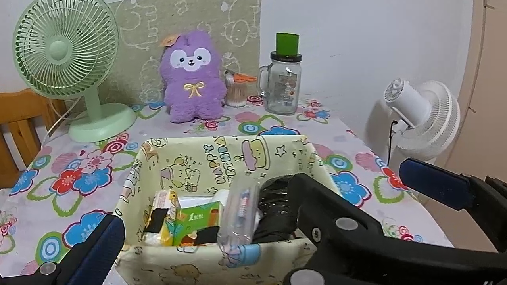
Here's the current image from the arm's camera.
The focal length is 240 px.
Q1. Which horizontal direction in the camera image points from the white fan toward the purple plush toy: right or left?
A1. Left

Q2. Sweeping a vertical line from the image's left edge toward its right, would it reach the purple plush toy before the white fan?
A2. Yes

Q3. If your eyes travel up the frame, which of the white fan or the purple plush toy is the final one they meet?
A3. The purple plush toy

